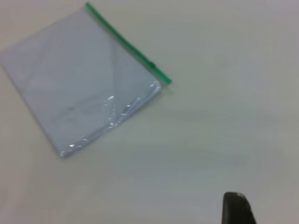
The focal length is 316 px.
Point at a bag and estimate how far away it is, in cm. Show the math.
Pixel: (78, 78)
Edge pixels: (29, 108), (130, 43)
Apparent size = sqrt((130 - 29)^2 + (108 - 43)^2) = 120 px
Actual size: about 23.2 cm
Depth = focal length * actual size / apparent size = 316 * 23.2 / 120 = 61.1 cm
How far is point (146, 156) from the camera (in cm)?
52.2
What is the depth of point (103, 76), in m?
0.62
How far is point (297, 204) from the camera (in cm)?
45.9
